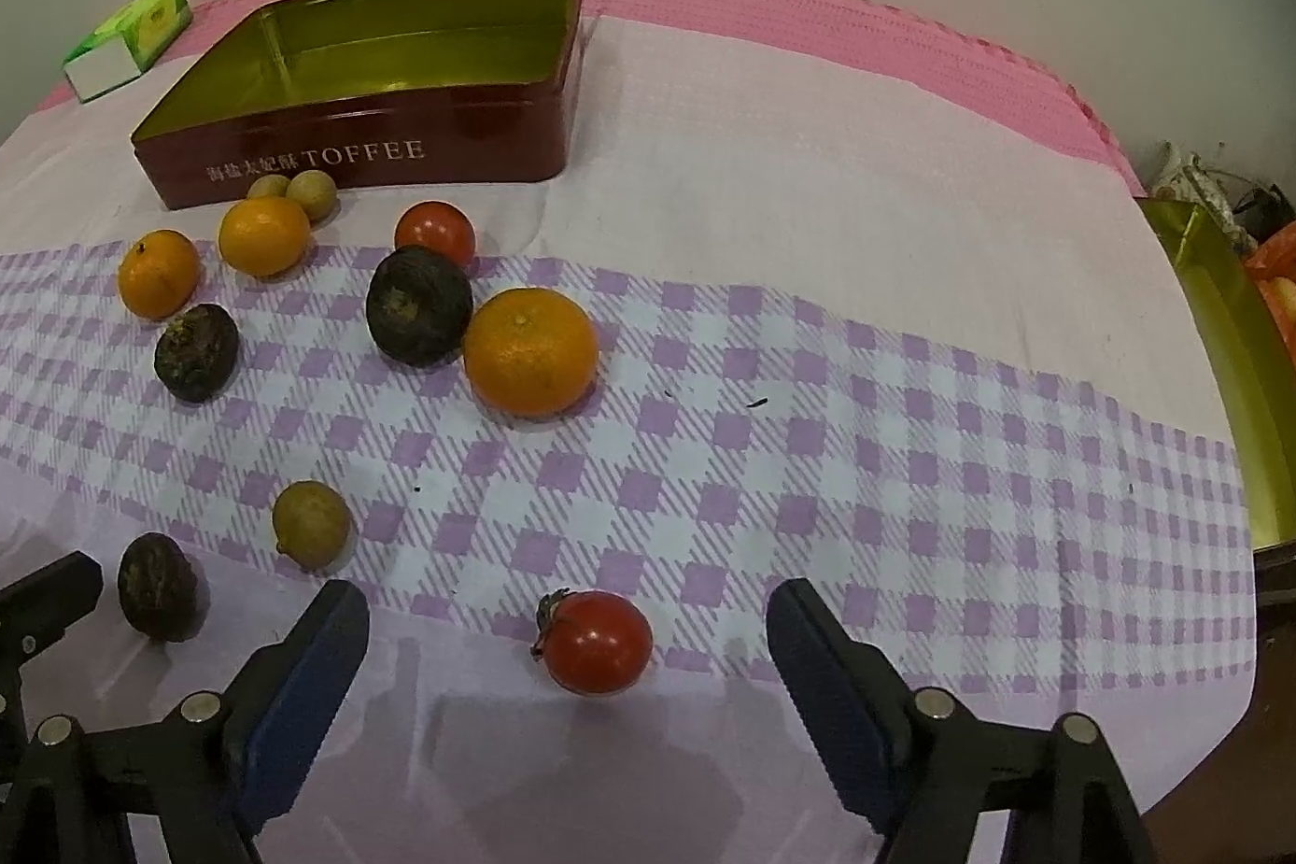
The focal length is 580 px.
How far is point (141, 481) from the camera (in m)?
0.182
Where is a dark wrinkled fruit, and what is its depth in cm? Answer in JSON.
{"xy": [197, 350], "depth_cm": 18.5}
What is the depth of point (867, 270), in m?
0.220
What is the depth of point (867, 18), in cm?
34.4
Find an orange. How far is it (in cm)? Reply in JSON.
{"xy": [528, 347], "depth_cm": 17.1}
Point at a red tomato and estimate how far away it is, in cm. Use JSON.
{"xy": [591, 645], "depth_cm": 14.2}
